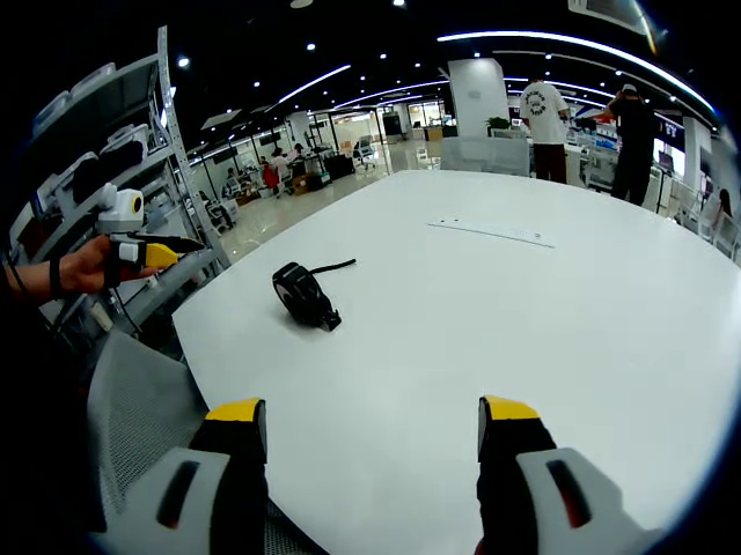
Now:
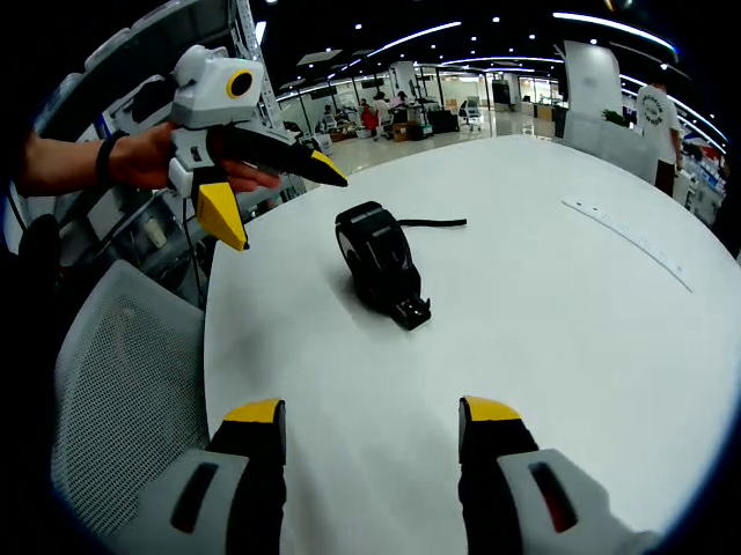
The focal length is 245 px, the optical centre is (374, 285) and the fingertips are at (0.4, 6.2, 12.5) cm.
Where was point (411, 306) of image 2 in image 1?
[328, 317]
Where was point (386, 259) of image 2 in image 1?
[307, 293]
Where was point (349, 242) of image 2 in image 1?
[284, 288]
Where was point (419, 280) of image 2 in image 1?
[329, 302]
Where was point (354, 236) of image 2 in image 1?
[287, 284]
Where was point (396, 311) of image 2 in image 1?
[320, 322]
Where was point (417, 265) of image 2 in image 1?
[326, 293]
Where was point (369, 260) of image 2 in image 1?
[298, 296]
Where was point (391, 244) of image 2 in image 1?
[308, 284]
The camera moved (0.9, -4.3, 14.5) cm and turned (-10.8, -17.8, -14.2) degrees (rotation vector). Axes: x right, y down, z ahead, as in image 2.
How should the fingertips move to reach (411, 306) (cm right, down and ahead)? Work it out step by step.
Same point in image 1: (328, 317)
Lens distortion: small
With the camera's turn undone = (328, 317) rotated by (10.8, 17.8, 14.2) degrees = (404, 268)
Disparity in y = 268 - 306 = -38 px
Pixels from centre = 268 - 285 = -17 px
Depth = (focal length * move down - pixels from centre * move ahead) / disparity = (245 * (-4.3) - (-17) * 14.5) / (-38) = (-1053.5 - (-246.5)) / (-38) = -807 / (-38) = 21.2 cm
Right of the camera = (x - centre x) * depth / focal length = (411 - 374) * 21.2 / 245 = 3.2 cm
Down from the camera = (y - centre y) * depth / focal length = (306 - 285) * 21.2 / 245 = 1.8 cm
Offset = (right, down, depth) - fingertips = (3.2, 1.8, 21.2) - (0.4, 6.2, 12.5) = (2.8, -4.4, 8.7) cm
Between the fingers? no
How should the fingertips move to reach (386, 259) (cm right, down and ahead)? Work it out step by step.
Same point in image 1: (307, 293)
Lens distortion: small
With the camera's turn undone = (307, 293) rotated by (10.8, 17.8, 14.2) degrees = (390, 240)
Disparity in y = 240 - 259 = -19 px
Pixels from centre = 240 - 285 = -45 px
Depth = (focal length * move down - pixels from centre * move ahead) / disparity = (245 * (-4.3) - (-45) * 14.5) / (-19) = (-1053.5 - (-652.5)) / (-19) = -401 / (-19) = 21.1 cm
Right of the camera = (x - centre x) * depth / focal length = (386 - 374) * 21.1 / 245 = 1.0 cm
Down from the camera = (y - centre y) * depth / focal length = (259 - 285) * 21.1 / 245 = -2.2 cm
Offset = (right, down, depth) - fingertips = (1.0, -2.2, 21.1) - (0.4, 6.2, 12.5) = (0.6, -8.4, 8.6) cm
Between the fingers? no
